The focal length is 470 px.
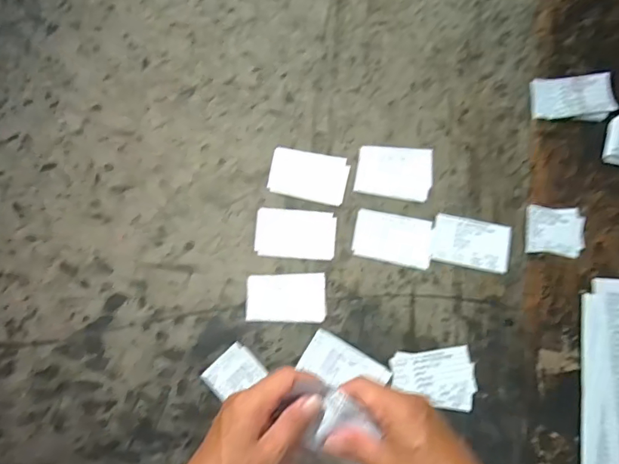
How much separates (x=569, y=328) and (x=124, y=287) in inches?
20.56

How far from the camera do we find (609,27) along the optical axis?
0.639 metres

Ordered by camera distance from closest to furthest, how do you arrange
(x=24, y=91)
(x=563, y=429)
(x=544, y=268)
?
1. (x=563, y=429)
2. (x=544, y=268)
3. (x=24, y=91)

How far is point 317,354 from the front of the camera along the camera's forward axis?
53.4cm

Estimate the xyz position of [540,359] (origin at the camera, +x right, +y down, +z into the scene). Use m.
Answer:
(0.265, 0.146, 0.532)

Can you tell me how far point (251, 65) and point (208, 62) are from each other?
0.056 m

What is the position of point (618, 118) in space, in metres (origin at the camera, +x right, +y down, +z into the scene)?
(0.384, -0.140, 0.584)

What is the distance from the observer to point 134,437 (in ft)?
1.674

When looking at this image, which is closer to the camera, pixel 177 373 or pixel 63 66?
pixel 177 373

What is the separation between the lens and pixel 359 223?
1.895ft

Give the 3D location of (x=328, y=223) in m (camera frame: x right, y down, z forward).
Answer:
(0.023, -0.010, 0.577)

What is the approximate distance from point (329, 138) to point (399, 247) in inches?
6.52

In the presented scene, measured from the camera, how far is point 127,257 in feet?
1.856

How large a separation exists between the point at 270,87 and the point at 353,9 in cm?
16.0

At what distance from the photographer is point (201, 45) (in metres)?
0.641

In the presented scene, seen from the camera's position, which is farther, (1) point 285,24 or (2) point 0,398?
(1) point 285,24

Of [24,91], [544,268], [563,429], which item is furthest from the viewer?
[24,91]

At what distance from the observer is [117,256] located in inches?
22.27

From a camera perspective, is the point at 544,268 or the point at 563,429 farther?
the point at 544,268

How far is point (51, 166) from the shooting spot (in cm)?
59.7

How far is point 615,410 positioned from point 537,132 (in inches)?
13.47

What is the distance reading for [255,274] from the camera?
56.0 centimetres

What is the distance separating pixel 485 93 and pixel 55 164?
553 mm
